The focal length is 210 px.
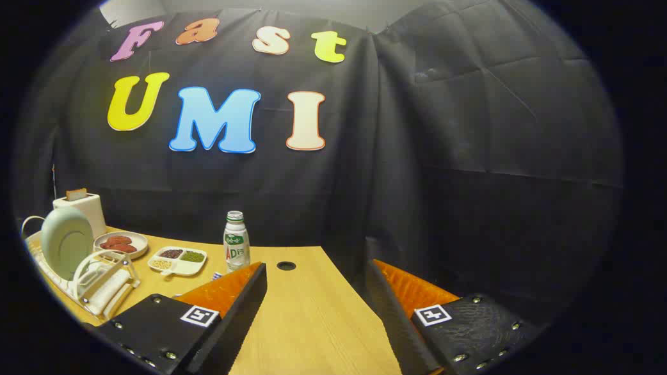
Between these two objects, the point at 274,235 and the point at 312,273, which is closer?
the point at 312,273

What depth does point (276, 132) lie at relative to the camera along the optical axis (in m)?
0.804

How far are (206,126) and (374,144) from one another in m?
0.719

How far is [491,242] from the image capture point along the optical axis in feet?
1.597

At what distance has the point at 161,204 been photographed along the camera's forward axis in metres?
0.597

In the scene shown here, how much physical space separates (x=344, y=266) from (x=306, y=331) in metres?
0.671

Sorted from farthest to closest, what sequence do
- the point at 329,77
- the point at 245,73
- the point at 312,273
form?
the point at 329,77
the point at 245,73
the point at 312,273

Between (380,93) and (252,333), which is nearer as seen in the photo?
(252,333)

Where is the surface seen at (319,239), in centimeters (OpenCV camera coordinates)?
(-5.8, 26.3, 89.3)

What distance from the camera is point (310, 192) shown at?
2.850 ft

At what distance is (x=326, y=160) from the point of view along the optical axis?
0.888 meters

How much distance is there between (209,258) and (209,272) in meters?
0.086

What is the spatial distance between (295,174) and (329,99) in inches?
16.87

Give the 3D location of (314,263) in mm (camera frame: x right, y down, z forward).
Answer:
(-53, 258, 576)

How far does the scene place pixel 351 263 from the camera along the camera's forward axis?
0.936 meters

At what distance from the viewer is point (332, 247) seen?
2.996 ft

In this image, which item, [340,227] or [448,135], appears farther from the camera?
[340,227]

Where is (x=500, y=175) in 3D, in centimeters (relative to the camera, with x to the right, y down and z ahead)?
(51.3, -3.7, 49.1)

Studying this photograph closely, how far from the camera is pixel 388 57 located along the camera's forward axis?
34.52 inches

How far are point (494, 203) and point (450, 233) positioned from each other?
0.189 m

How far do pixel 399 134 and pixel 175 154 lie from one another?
903mm

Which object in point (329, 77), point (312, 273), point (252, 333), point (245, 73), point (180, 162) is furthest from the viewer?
point (329, 77)

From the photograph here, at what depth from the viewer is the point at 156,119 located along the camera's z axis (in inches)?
22.11
